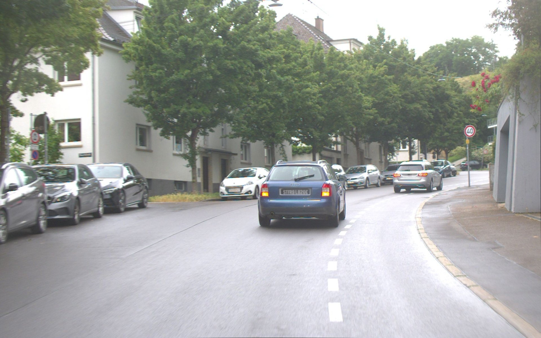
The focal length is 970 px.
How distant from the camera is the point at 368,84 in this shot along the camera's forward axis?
67.1 metres

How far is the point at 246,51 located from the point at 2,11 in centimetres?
2098

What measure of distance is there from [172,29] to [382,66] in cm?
3316

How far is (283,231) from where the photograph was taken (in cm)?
1965

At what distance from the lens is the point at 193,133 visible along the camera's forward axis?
44.6m

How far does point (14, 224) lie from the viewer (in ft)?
57.8

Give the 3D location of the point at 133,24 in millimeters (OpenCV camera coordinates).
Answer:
(-6789, -7037, 48614)

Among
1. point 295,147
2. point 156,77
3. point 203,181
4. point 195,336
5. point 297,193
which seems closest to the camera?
point 195,336

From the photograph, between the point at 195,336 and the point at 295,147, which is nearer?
the point at 195,336

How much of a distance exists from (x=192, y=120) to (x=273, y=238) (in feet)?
82.6

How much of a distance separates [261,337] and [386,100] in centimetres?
5993

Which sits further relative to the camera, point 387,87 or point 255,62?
point 387,87

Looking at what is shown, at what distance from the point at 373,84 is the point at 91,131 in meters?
28.0

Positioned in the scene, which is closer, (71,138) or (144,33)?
(144,33)

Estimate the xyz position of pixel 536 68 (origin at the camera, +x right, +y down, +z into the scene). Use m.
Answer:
(6.37, -2.28, 22.93)

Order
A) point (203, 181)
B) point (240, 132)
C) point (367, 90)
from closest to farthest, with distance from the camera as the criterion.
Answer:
point (203, 181)
point (240, 132)
point (367, 90)

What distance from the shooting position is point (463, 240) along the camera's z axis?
16.9 metres

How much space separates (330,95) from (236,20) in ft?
54.2

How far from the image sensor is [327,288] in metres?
11.0

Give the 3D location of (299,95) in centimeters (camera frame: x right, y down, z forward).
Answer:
(164, -376, 5193)

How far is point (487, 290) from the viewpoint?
10.6 meters

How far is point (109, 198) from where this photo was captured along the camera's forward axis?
82.8 feet

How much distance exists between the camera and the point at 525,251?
1438 centimetres
